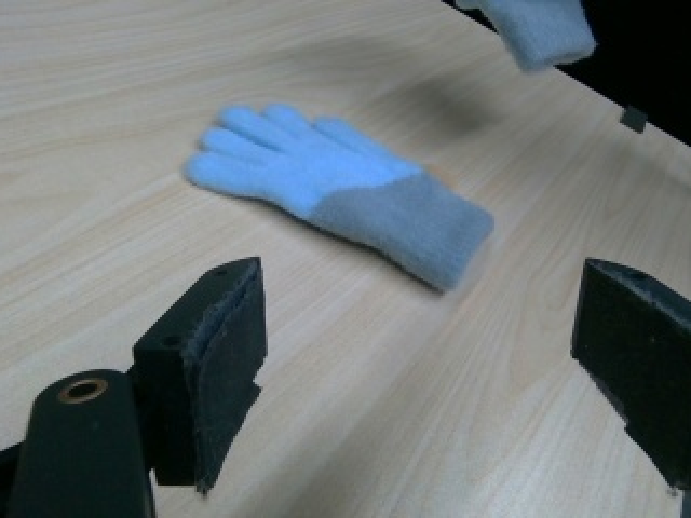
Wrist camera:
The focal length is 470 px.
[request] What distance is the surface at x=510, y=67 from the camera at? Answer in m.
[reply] 0.390
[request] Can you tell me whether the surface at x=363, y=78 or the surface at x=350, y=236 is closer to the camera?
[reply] surface at x=350, y=236
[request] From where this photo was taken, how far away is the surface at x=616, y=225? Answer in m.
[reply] 0.267
